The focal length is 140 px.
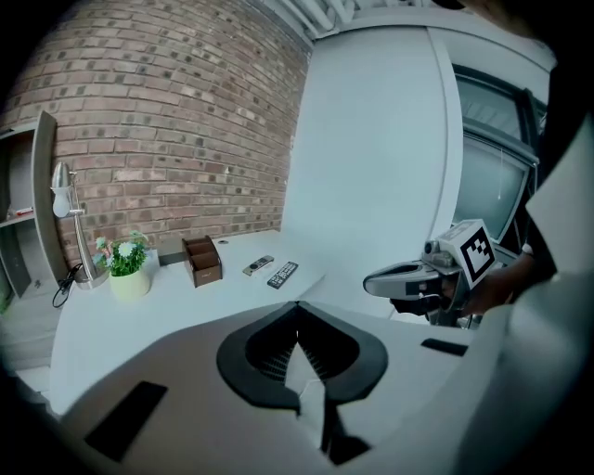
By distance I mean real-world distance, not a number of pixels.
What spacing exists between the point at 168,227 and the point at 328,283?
1070 millimetres

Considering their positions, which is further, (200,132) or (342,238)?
(342,238)

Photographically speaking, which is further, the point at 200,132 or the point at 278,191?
the point at 278,191

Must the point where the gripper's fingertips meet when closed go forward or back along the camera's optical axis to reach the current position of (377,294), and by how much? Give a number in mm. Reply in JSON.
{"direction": "forward", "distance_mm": 61}

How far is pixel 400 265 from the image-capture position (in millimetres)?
208

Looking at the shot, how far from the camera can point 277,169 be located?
0.990 meters

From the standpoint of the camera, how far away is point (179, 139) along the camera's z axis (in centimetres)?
45.3

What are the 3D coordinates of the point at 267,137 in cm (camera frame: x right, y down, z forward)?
(-18.4, -65.6, 82.7)

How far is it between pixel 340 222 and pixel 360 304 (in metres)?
0.607

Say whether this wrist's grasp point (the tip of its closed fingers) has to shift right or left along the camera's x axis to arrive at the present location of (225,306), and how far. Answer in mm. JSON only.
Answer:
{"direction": "left", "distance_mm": 210}

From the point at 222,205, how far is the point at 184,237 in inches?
10.74

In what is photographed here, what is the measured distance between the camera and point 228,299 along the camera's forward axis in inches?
15.15

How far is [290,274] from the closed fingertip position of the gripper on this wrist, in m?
0.468

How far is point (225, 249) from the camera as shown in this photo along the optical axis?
26.93 inches

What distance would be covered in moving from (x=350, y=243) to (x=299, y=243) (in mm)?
352

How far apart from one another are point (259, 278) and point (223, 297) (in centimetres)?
15.4

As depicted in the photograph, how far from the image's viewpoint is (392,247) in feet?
2.429

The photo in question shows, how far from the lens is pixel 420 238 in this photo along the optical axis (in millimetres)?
637

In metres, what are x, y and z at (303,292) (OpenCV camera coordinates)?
(0.029, 0.212, 0.490)

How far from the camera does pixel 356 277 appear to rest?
0.888 metres

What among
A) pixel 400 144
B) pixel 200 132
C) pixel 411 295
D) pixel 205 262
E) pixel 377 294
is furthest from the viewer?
pixel 400 144

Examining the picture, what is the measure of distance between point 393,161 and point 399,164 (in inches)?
1.61

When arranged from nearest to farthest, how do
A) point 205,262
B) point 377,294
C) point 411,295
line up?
point 411,295 < point 377,294 < point 205,262

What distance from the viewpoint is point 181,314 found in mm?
281

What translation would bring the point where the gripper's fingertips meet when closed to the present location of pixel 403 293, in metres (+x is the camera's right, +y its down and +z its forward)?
(0.132, 0.023, 0.038)

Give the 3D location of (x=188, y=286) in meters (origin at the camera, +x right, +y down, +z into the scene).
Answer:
(-0.350, 0.170, 0.383)

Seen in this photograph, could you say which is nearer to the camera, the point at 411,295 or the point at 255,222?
the point at 411,295
